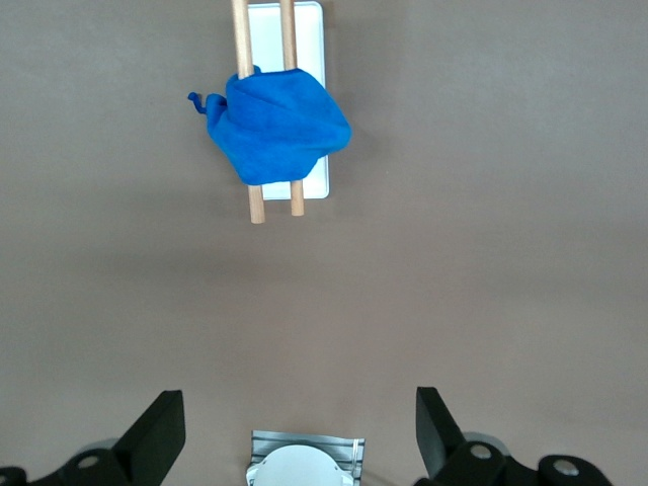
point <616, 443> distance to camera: 648 millimetres
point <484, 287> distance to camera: 573 millimetres
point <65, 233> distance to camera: 574 millimetres
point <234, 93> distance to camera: 379 millimetres
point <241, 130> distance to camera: 384 millimetres
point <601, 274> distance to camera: 560 millimetres
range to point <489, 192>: 531 millimetres
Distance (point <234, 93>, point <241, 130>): 35 millimetres
